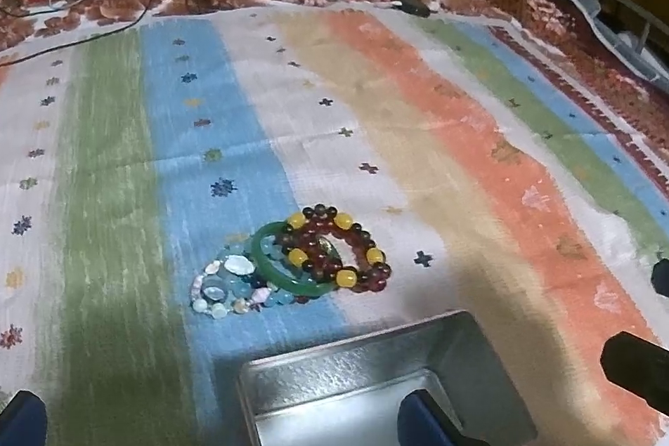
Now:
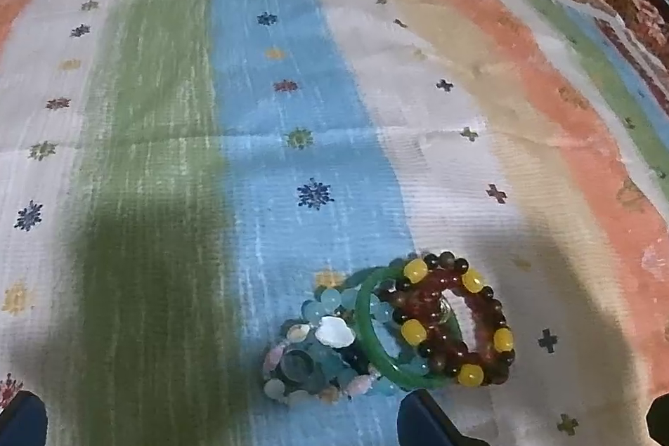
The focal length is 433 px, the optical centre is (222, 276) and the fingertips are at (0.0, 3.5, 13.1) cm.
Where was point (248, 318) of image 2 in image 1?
[179, 267]
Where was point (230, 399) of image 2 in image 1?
[169, 317]
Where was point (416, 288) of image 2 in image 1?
[298, 231]
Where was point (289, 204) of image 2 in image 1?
[205, 196]
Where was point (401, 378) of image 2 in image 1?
[293, 288]
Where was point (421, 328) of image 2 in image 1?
[302, 253]
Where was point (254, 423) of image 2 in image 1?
[187, 329]
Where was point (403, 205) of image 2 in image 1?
[289, 185]
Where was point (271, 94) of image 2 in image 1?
[189, 129]
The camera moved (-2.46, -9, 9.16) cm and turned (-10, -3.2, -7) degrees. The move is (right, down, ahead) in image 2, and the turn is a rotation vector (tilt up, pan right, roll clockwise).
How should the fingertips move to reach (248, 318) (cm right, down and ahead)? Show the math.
Match in image 1: (179, 267)
Lens distortion: small
Corrected for the turn = (179, 267) rotated by (10, 3.2, 7) degrees = (209, 187)
Parallax in y = 187 - 318 = -131 px
Pixels from centre = 187 - 276 = -89 px
Depth = (focal length · move down - pixels from centre · move ahead) / parallax = (433 · (-9) - (-89) · 9.16) / (-131) = (-3897 - (-815.24)) / (-131) = -3081.76 / (-131) = 23.5 cm
Right of the camera = (x - centre x) · depth / focal length = (248 - 222) · 23.5 / 433 = 1.4 cm
Down from the camera = (y - centre y) · depth / focal length = (318 - 276) · 23.5 / 433 = 2.3 cm
Offset = (right, down, depth) - fingertips = (1.4, 2.3, 23.5) - (0.0, 3.5, 13.1) = (1.4, -1.2, 10.4) cm
Between the fingers? no
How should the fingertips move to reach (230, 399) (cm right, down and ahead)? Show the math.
Match in image 1: (169, 317)
Lens distortion: small
Corrected for the turn = (169, 317) rotated by (10, 3.2, 7) degrees = (193, 236)
Parallax in y = 236 - 399 = -163 px
Pixels from centre = 236 - 276 = -40 px
Depth = (focal length · move down - pixels from centre · move ahead) / parallax = (433 · (-9) - (-40) · 9.16) / (-163) = (-3897 - (-366.4)) / (-163) = -3530.6 / (-163) = 21.7 cm
Right of the camera ≈ 0.4 cm
Down from the camera ≈ 6.4 cm
Offset = (right, down, depth) - fingertips = (0.4, 6.4, 21.7) - (0.0, 3.5, 13.1) = (0.4, 2.9, 8.6) cm
Between the fingers? no
